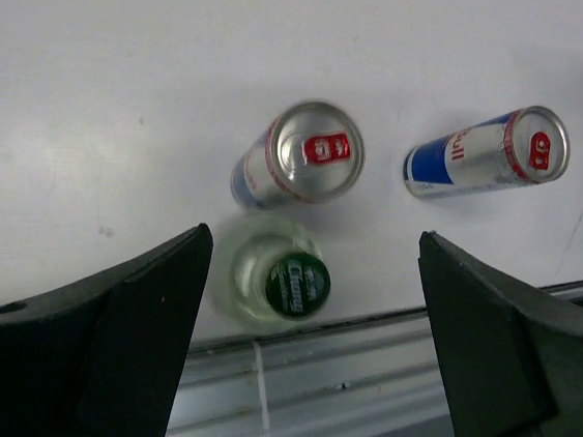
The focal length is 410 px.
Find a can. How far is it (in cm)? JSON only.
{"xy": [516, 149], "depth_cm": 25.8}
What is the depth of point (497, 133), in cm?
26.7
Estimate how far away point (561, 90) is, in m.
0.470
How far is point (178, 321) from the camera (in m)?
0.120
